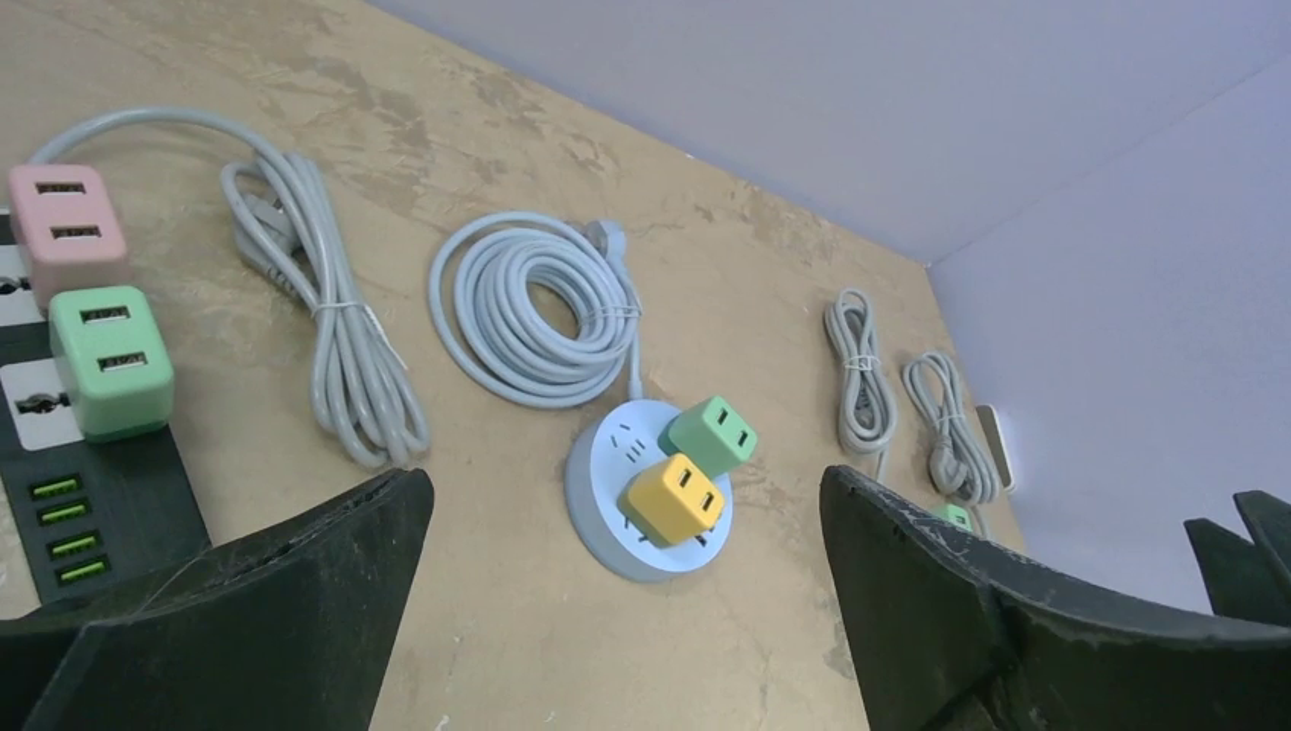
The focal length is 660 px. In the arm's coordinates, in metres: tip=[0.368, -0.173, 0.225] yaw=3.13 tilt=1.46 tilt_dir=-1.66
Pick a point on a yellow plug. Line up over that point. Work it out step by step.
Yellow plug: at (673, 498)
Going straight down, the gripper lands at: (355, 644)
Error right in the image ~ 0.122 m
Error up in the image ~ 0.074 m
Image right, in the arm's axes = (cos(yaw), sin(yaw)) = (cos(3.13), sin(3.13)) = (-1.000, 0.012)
Image up, in the arm's axes = (-sin(yaw), cos(yaw)) = (-0.012, -1.000)
Move = error right * image right + error up * image up = 0.122 * (-1.000, 0.012) + 0.074 * (-0.012, -1.000) = (-0.123, -0.073) m
Goal = tip + move = (0.368, -0.173) + (-0.123, -0.073) = (0.245, -0.246) m
Distance to move = sqrt((-0.123)**2 + (-0.073)**2) = 0.143 m
Lined up before the move (within 0.02 m)? 0.143 >= 0.02, so no
